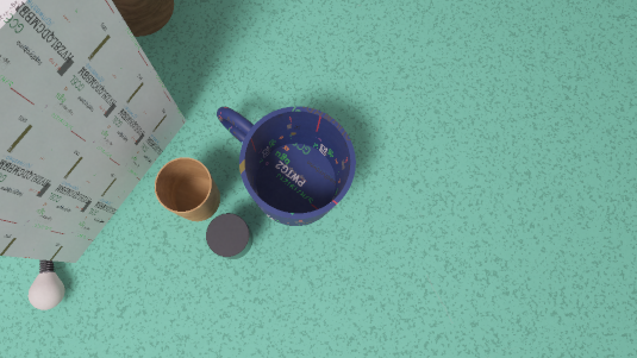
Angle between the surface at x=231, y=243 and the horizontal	0°
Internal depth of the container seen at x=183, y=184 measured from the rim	2 inches
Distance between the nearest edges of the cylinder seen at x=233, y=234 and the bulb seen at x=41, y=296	5 inches
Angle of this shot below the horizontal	77°
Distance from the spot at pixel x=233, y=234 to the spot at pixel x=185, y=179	3 inches
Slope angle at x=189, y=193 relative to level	0°
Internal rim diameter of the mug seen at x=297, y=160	3 inches
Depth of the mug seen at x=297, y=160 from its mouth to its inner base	3 inches
